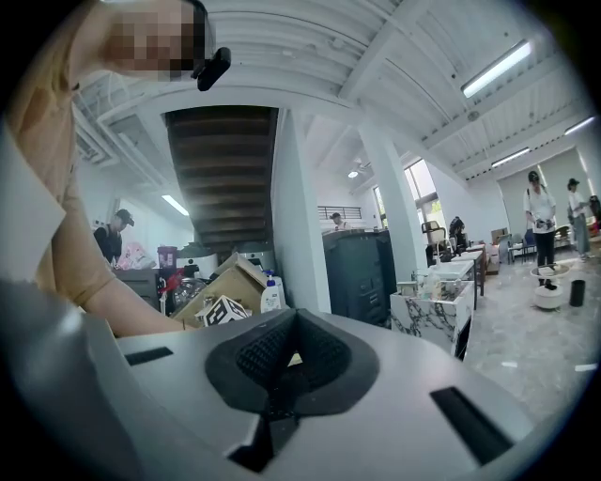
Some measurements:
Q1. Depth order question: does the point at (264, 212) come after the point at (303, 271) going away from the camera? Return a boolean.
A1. true

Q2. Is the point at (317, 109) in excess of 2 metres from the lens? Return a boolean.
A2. false

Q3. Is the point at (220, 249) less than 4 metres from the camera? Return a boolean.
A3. true

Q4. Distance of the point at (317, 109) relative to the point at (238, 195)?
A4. 1.60 metres

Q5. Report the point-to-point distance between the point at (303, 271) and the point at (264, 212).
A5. 1.56 metres

